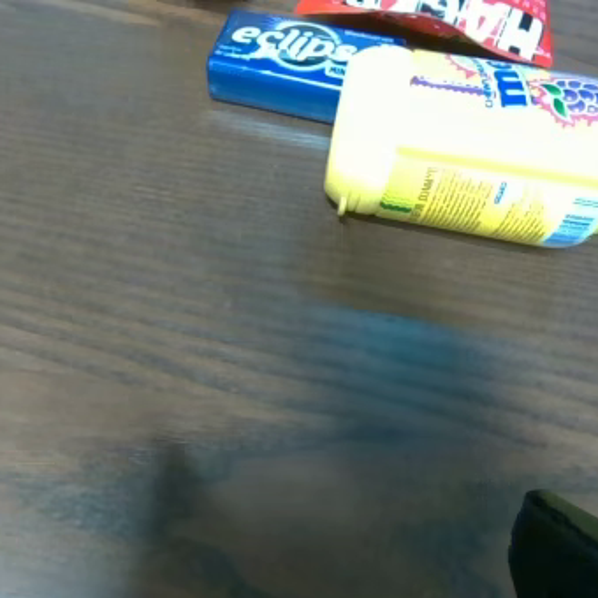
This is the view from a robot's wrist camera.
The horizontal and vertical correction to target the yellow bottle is 7 cm right and 4 cm up.
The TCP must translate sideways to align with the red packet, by 11 cm right.
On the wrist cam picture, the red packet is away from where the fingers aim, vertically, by 8 cm up.
